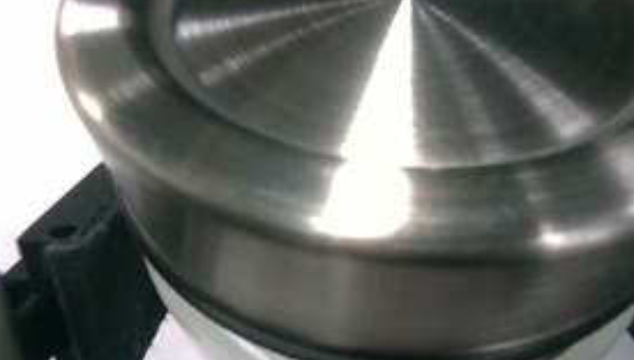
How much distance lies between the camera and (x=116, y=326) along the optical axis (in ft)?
0.261

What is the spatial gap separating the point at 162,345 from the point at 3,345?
140 millimetres

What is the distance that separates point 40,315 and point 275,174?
0.049 meters

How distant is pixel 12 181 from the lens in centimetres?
23.1

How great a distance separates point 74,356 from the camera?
78mm

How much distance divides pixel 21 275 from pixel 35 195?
17.2cm

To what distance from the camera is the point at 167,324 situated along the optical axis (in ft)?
0.644

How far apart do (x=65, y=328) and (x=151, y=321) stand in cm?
1.6

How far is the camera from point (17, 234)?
0.216 meters

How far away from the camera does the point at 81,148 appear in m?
0.244

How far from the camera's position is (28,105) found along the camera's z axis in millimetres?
257

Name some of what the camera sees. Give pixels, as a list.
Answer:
- lid (413, 88)

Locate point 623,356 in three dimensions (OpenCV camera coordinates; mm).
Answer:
(130, 74, 198)

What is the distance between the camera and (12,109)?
0.255 m

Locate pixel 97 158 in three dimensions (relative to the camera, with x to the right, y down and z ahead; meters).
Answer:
(-0.101, -0.010, 0.240)
